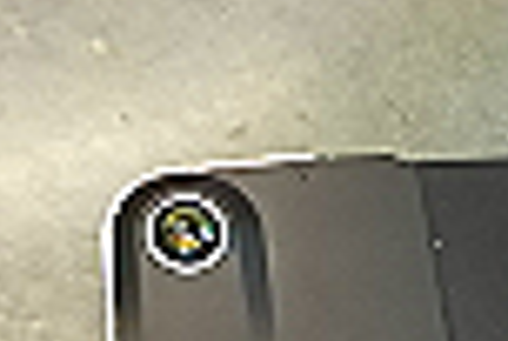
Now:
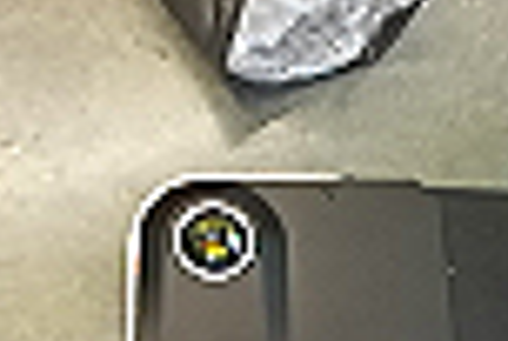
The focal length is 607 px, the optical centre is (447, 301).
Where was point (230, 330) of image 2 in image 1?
[212, 322]
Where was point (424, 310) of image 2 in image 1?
[410, 285]
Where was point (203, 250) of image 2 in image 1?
[176, 244]
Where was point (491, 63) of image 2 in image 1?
[471, 31]
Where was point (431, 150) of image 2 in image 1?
[417, 126]
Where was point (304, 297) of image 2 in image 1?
[285, 282]
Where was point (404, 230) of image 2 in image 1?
[383, 205]
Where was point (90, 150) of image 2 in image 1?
[72, 159]
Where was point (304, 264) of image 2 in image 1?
[282, 248]
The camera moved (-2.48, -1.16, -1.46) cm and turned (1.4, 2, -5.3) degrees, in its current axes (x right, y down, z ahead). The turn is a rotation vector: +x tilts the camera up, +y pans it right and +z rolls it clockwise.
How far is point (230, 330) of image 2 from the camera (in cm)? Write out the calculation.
Same point in image 1: (212, 322)
Lens distortion: small
Corrected for the turn = (212, 322) rotated by (-1.4, -2, 5.3) degrees = (185, 314)
Shift in x = 185 - 230 = -45 px
Pixels from centre = 185 - 447 = -262 px
Depth = (focal length * move right - pixels from centre * move ahead) / shift = (607 * (-2.48) - (-262) * (-1.46)) / (-45) = (-1505.36 - 382.52) / (-45) = -1887.88 / (-45) = 42.0 cm
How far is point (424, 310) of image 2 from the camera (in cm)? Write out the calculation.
Same point in image 1: (410, 285)
Lens distortion: small
Corrected for the turn = (410, 285) rotated by (-1.4, -2, 5.3) degrees = (390, 295)
Shift in x = 390 - 424 = -34 px
Pixels from centre = 390 - 447 = -57 px
Depth = (focal length * move right - pixels from centre * move ahead) / shift = (607 * (-2.48) - (-57) * (-1.46)) / (-34) = (-1505.36 - 83.22) / (-34) = -1588.58 / (-34) = 46.7 cm
